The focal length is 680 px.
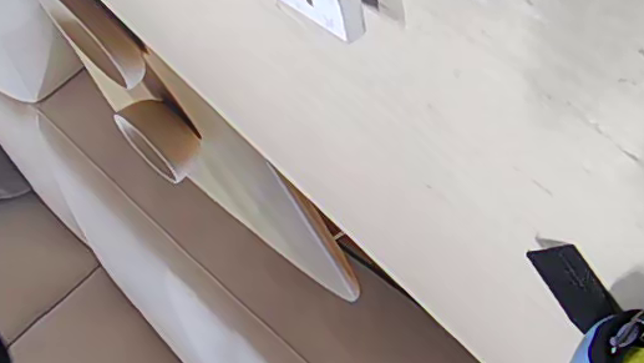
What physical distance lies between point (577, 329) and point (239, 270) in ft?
1.28

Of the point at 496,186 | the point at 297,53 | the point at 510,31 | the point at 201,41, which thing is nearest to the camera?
the point at 510,31

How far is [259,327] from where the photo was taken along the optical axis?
0.60 metres

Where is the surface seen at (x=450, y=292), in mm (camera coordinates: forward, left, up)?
(445, -84, -73)

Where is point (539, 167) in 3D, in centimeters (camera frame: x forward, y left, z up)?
(26.8, -8.3, 0.4)

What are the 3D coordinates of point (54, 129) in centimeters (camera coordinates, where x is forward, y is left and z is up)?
(80.8, 31.8, 6.0)

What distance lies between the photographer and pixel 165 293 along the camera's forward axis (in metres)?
0.64

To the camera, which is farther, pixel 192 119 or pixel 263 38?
pixel 192 119

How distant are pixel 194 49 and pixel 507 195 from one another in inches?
13.87

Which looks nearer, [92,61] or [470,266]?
[470,266]

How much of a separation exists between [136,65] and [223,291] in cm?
33.8

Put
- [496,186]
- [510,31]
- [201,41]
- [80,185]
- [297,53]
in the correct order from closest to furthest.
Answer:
1. [510,31]
2. [496,186]
3. [297,53]
4. [201,41]
5. [80,185]

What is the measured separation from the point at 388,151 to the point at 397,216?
0.218ft

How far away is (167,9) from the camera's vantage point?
574 mm

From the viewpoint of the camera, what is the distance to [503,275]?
0.36 m

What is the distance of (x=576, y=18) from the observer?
208 millimetres

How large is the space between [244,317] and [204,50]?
23.2 cm

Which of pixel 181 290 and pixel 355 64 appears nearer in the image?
pixel 355 64

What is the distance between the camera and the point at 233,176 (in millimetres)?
715

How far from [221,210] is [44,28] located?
37.7 centimetres

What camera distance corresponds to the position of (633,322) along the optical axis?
240 millimetres

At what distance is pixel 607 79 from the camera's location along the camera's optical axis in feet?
0.69

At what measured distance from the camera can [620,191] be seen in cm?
23.7
